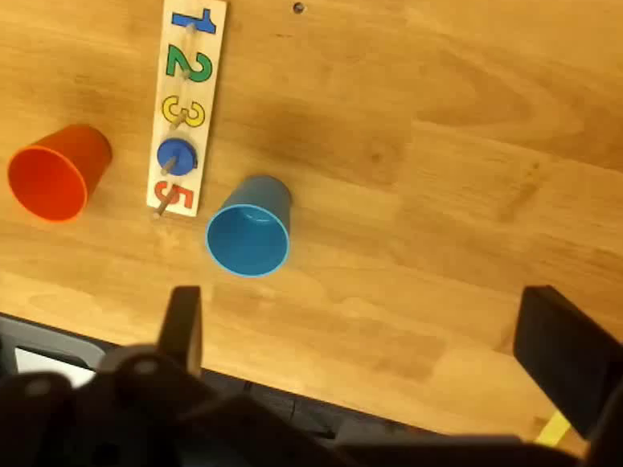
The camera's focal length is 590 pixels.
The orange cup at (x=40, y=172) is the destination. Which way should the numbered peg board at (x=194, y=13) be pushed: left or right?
left
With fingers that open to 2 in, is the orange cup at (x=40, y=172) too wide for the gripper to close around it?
yes
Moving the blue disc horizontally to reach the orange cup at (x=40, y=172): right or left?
left
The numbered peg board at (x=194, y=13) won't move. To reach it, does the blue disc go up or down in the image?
up
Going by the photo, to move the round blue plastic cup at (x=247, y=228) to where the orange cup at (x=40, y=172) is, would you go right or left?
left
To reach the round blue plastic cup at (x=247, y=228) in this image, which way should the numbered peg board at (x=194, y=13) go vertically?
down
